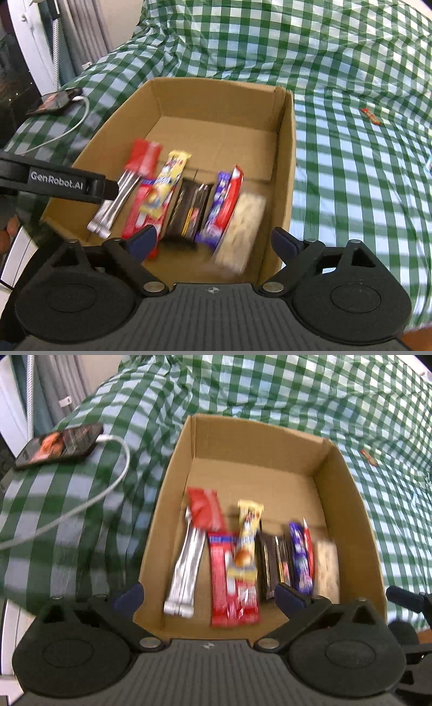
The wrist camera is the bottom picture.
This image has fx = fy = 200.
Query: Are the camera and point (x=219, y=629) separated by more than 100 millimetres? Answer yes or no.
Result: Yes
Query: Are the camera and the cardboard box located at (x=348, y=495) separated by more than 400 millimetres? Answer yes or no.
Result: No
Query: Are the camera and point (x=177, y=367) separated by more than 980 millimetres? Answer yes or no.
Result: No
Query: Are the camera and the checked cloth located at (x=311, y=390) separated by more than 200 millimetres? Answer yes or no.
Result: Yes
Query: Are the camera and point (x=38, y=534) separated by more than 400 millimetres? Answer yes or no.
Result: No
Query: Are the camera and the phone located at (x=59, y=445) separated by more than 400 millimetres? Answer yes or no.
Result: No
